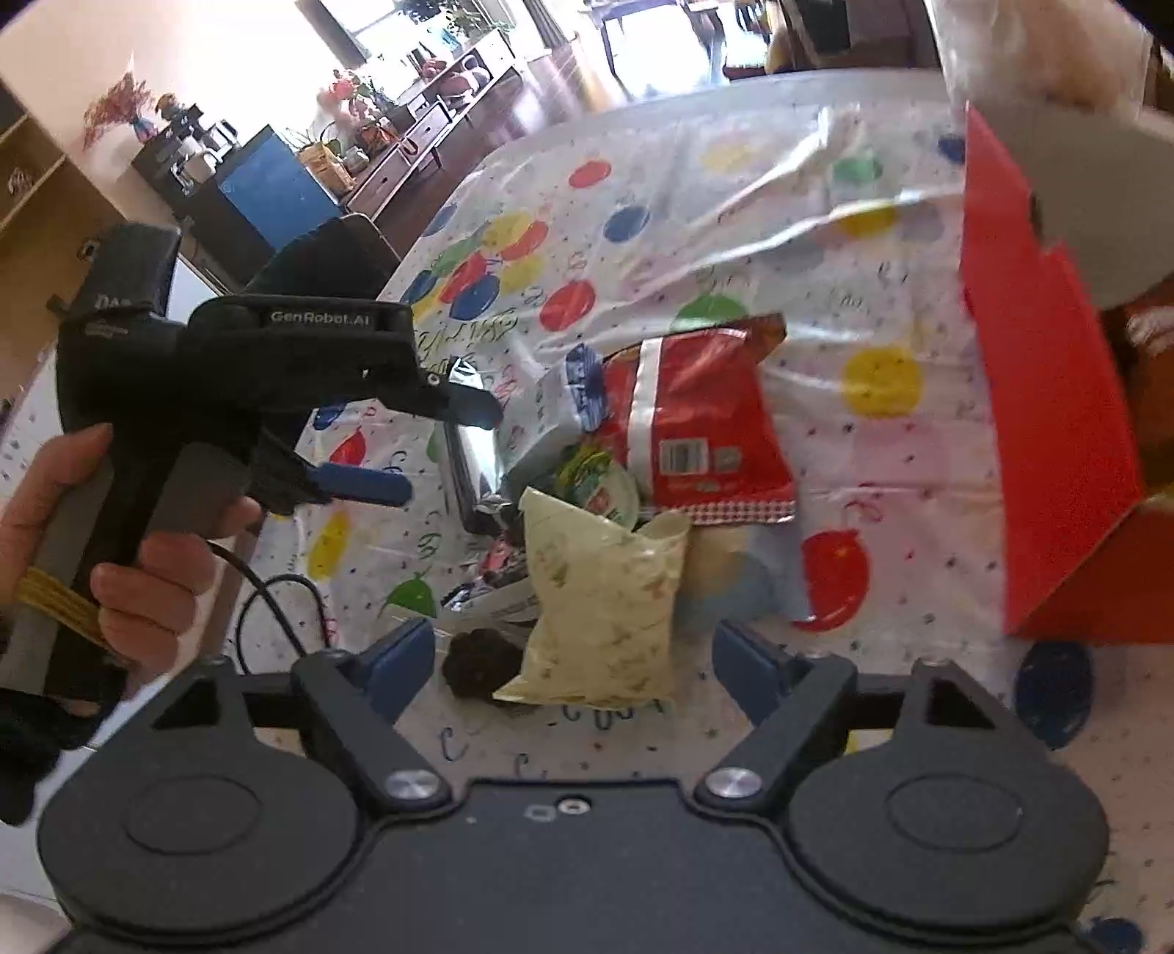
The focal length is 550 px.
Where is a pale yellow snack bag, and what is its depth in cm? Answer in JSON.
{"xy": [605, 581], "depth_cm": 17.6}
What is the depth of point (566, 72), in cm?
300.6
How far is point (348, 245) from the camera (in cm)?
63.8
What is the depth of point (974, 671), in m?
0.154
